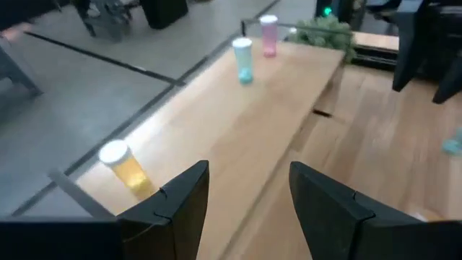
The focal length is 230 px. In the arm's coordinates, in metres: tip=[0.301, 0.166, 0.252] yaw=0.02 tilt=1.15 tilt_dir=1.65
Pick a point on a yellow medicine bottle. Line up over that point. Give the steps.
Yellow medicine bottle: pixel (127, 167)
Spot straight below the gripper: (264, 259)
Gap right in the picture ~ -0.123 m
Gap up in the picture ~ 0.069 m
Picture right, in the arm's axes = (cos(yaw), sin(yaw)) = (cos(0.02), sin(0.02)) = (1.000, 0.020)
Picture up, in the arm's axes = (-sin(yaw), cos(yaw)) = (-0.020, 1.000)
Move = gap right * picture right + gap up * picture up = -0.123 * (1.000, 0.020) + 0.069 * (-0.020, 1.000) = (-0.124, 0.067) m
New position = tip + move = (0.301, 0.166) + (-0.124, 0.067) = (0.177, 0.233) m
Distance to move = sqrt((-0.124)**2 + 0.067**2) = 0.141 m
Lined up already (within 0.02 m)? 0.141 >= 0.02, so no
